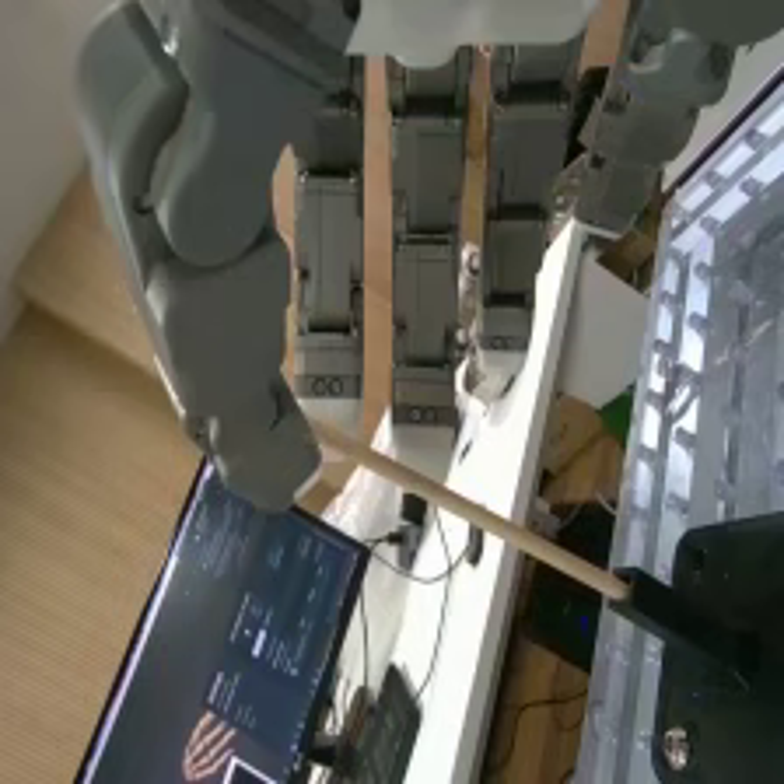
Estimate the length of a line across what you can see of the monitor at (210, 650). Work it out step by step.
Physical span ≈ 31.9 cm
Opposite edges: (142, 623), (324, 696)
Span in pixels = sqrt((324 - 142)^2 + (696 - 623)^2) = 196 px
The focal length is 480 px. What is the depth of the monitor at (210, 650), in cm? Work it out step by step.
Distance = focal length * physical span / span in pixels = 480 * 31.9 / 196 = 78.1 cm
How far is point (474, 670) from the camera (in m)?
0.491
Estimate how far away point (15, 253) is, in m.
2.346
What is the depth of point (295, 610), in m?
0.808
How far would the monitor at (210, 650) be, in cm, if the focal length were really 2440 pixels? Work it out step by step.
Distance = focal length * physical span / span in pixels = 2440 * 31.9 / 196 = 397.1 cm
